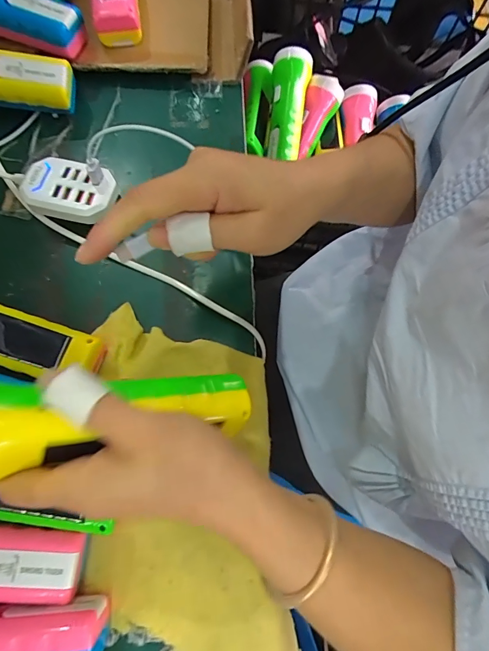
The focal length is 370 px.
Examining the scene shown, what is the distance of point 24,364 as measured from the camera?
264 mm

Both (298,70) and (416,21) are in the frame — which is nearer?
(298,70)

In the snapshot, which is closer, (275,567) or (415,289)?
(275,567)

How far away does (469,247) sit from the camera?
0.210m

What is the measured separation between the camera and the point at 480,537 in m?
0.199

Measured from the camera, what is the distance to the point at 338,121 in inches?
21.51

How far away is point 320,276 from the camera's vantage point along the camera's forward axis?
0.445 meters

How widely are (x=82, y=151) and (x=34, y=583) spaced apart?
349 mm

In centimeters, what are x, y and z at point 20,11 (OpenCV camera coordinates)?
(-20.3, -28.5, 34.0)

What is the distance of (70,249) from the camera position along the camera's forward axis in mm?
326

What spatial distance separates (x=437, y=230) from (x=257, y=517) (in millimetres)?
211

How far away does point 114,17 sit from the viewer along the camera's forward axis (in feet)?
1.151

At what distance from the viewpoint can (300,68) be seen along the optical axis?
501 mm

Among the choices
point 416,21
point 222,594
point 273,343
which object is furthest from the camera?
point 416,21

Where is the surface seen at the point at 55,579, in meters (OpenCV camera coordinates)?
(-0.117, 0.157, 0.231)

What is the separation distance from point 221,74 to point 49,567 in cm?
45.0

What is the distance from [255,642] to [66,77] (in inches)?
18.88

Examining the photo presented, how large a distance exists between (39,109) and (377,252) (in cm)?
38.2

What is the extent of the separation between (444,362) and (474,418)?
37 mm

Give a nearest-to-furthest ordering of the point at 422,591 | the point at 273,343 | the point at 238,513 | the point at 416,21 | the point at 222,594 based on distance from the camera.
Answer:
the point at 238,513, the point at 422,591, the point at 222,594, the point at 273,343, the point at 416,21

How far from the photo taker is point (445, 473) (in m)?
0.222

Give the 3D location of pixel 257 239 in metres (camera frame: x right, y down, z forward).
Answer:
(0.007, -0.048, 0.207)
